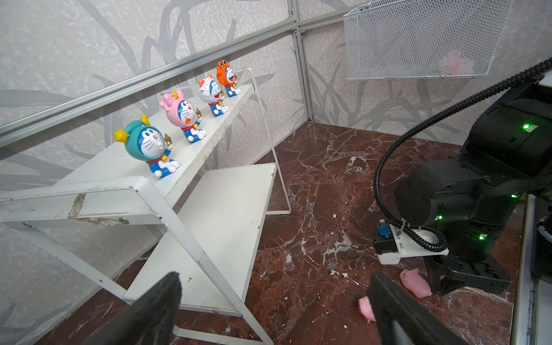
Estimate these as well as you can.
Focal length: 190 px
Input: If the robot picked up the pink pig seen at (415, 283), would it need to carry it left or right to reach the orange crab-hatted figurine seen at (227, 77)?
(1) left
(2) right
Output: (1) left
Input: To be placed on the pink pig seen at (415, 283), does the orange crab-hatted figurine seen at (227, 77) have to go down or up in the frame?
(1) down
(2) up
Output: (1) down
